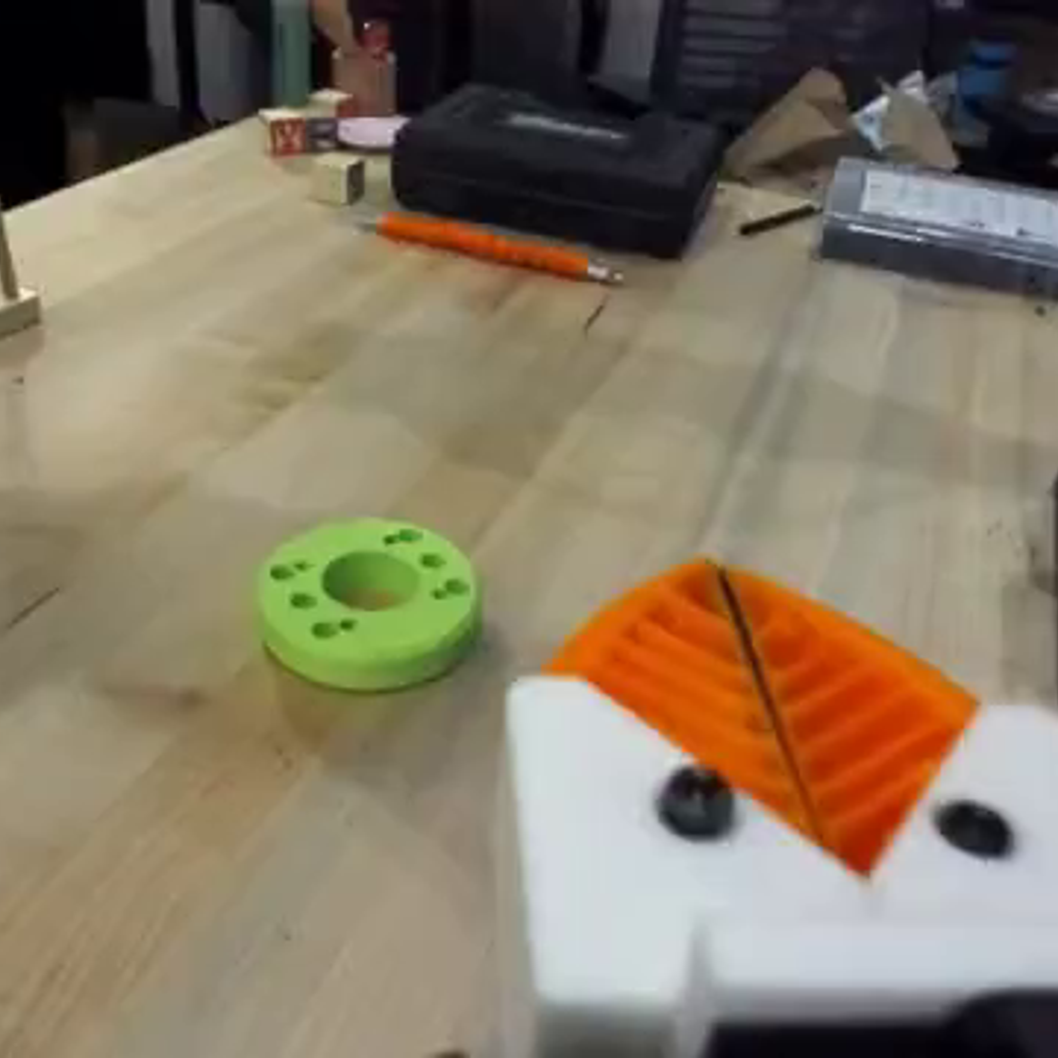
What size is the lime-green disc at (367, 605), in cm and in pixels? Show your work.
True span ≈ 8.3 cm
Opposite edges: (264, 620), (476, 590)
Apparent span = √((476 - 264)² + (620 - 590)²) = 214 px
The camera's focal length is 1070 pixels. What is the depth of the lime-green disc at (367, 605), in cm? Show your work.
Depth = focal length × true span / apparent span = 1070 × 8.3 / 214 = 41.5 cm
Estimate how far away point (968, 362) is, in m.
0.678
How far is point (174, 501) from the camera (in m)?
0.490
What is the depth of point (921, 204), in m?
0.842
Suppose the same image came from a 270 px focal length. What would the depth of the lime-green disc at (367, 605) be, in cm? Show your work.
Depth = focal length × true span / apparent span = 270 × 8.3 / 214 = 10.5 cm
